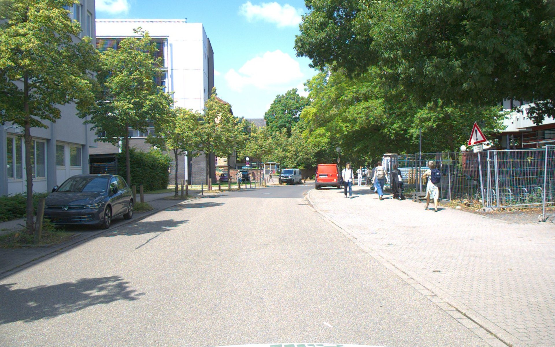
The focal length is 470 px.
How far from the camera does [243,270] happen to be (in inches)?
289

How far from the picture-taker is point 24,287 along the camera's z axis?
6.49 metres

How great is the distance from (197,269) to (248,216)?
8.58 m

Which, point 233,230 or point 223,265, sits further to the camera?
point 233,230

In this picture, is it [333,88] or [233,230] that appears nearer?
[233,230]

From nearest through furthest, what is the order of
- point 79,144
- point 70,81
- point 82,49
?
point 70,81, point 82,49, point 79,144

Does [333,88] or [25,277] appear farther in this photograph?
[333,88]

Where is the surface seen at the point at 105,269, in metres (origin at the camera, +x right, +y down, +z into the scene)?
(-2.88, 1.53, 7.61)

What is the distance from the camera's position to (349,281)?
6.49 metres

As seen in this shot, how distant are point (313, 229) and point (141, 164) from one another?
76.8 feet

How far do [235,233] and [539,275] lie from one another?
6.74 meters

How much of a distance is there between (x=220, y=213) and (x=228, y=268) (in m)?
9.64

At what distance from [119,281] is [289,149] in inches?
2014

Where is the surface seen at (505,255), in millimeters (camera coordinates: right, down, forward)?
(3826, 1385, 8001)

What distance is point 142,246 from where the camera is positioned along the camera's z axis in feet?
32.0

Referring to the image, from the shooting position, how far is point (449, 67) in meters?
16.7

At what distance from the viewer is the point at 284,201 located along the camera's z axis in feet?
76.8

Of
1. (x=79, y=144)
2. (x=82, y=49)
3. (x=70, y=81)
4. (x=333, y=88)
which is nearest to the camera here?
(x=70, y=81)

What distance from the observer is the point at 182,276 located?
6.84m

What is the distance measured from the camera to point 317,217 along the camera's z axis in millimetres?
15294

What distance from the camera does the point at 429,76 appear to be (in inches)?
672

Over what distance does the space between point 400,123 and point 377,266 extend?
35.0m

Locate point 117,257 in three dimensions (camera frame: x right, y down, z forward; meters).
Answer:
(-3.02, 1.52, 8.56)
